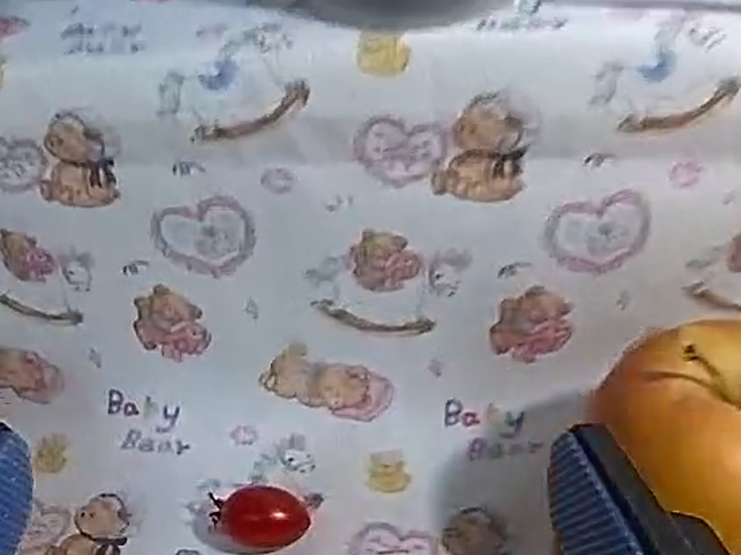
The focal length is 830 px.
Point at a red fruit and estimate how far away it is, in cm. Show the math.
Position in the image: (258, 516)
Edges: (213, 518), (310, 518)
Span in the image = 310 − 213 = 97 px
True span ≈ 3.2 cm
Depth = focal length × true span ÷ span in the image = 830 × 3.2 ÷ 97 = 27.4 cm
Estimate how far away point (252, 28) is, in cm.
25.7
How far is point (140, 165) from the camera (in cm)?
26.8
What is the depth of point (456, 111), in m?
0.243
